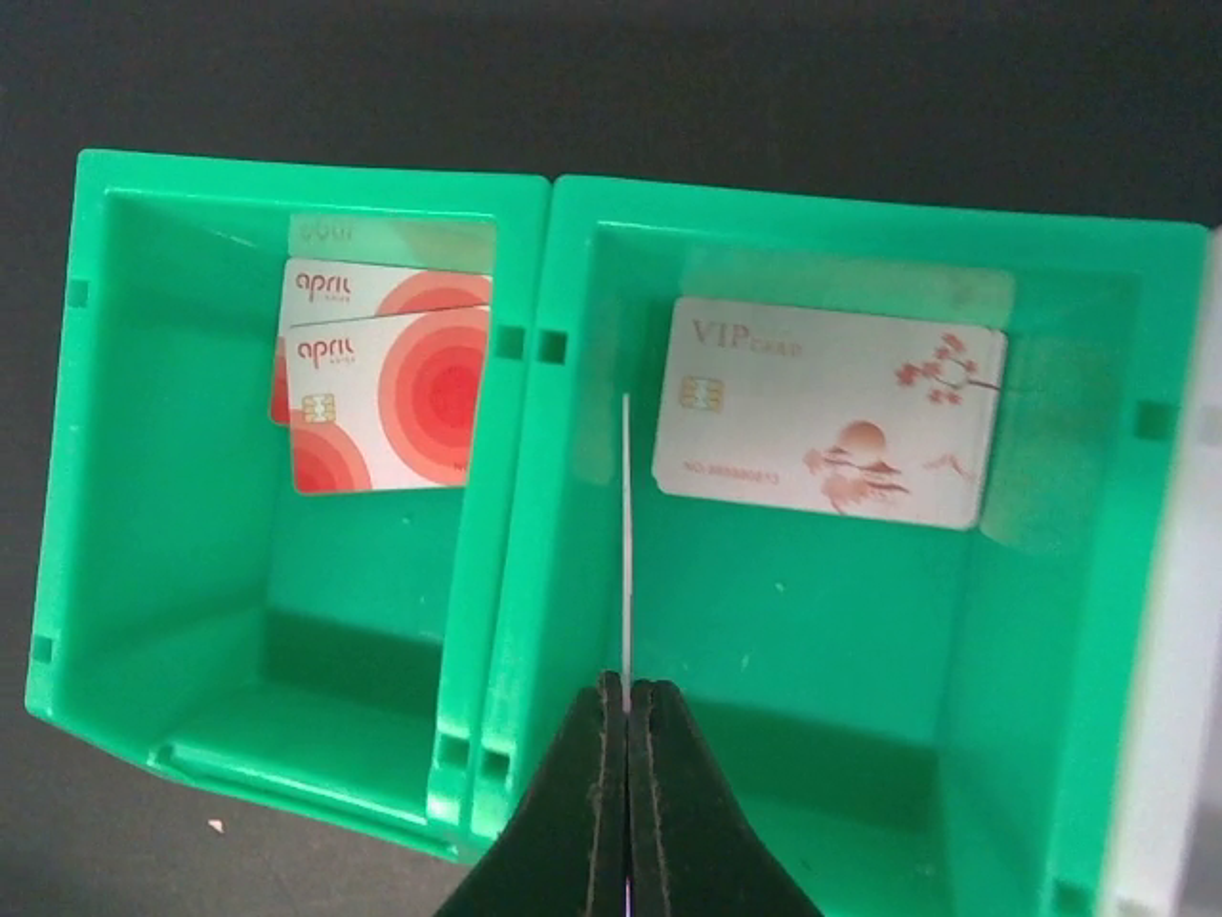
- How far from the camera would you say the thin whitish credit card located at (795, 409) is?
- 214 millimeters.
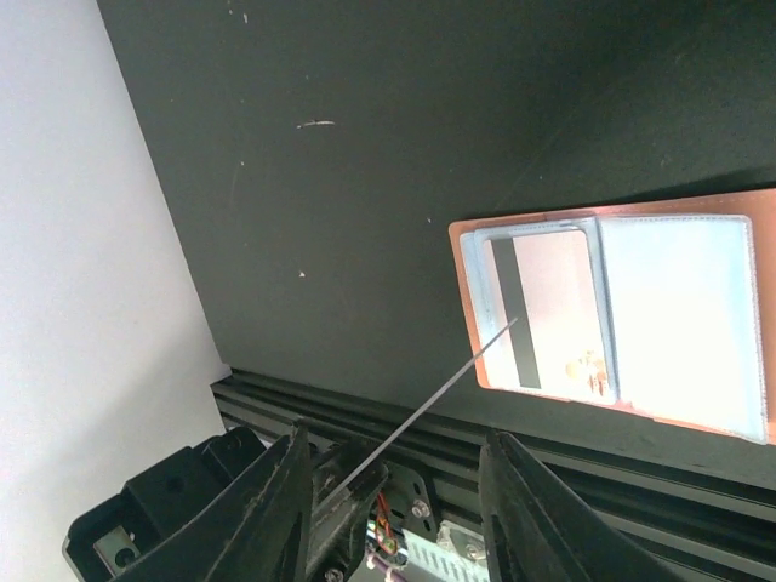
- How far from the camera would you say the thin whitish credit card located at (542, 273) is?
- 234 millimeters.
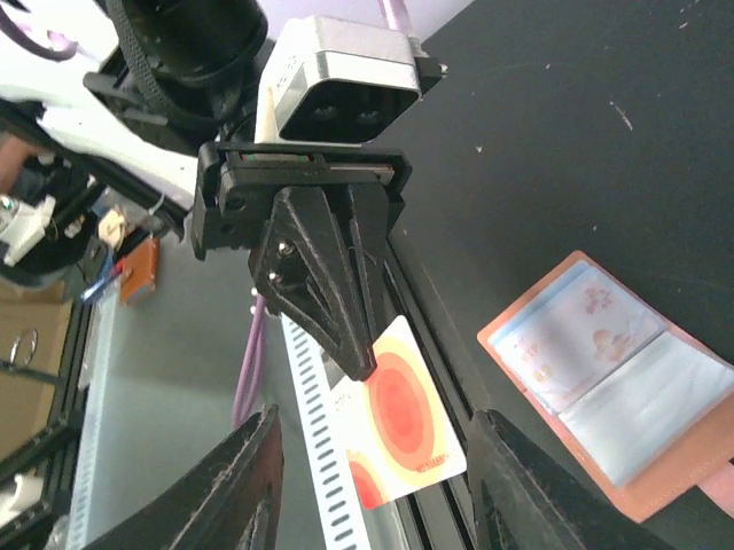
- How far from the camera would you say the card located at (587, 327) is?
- 309 millimeters.
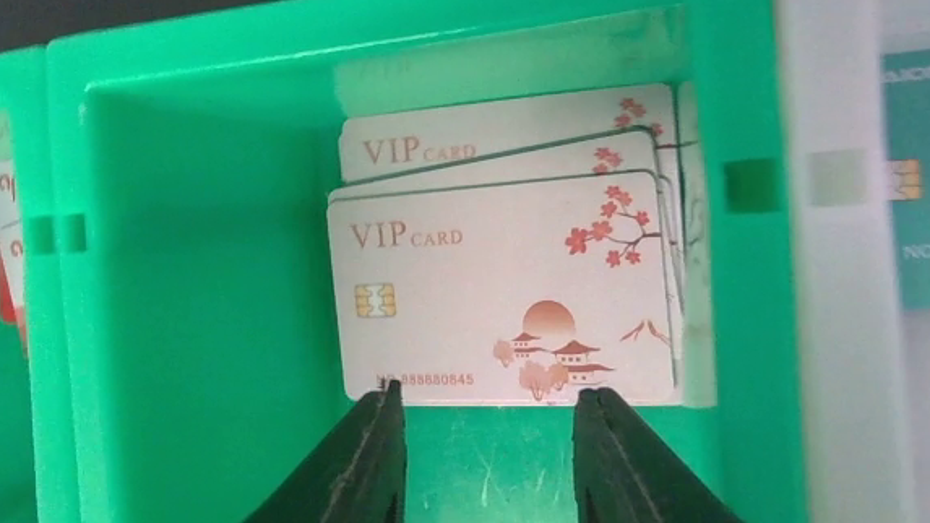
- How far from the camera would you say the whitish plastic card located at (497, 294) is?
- 164 millimeters.
